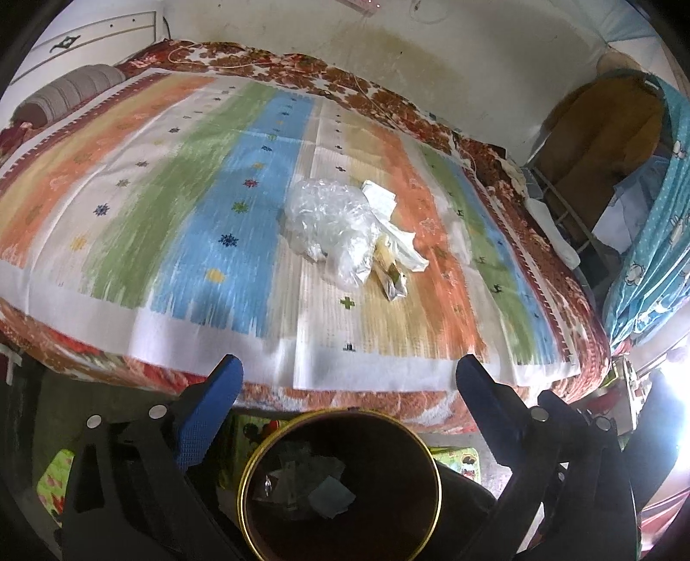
farther-by the point at (x=206, y=83) vs the point at (x=328, y=415) - 10.3 in
true distance the point at (x=206, y=83) to the point at (x=356, y=228) - 28.9 in
more remote of the point at (x=385, y=499) and the point at (x=554, y=323) - The point at (x=554, y=323)
deeper object, the point at (x=356, y=228) vs the point at (x=252, y=405) - The point at (x=356, y=228)
depth of the point at (x=270, y=244) - 12.0 in
3D distance between the point at (x=385, y=499) and the point at (x=252, y=405) - 10.6 in
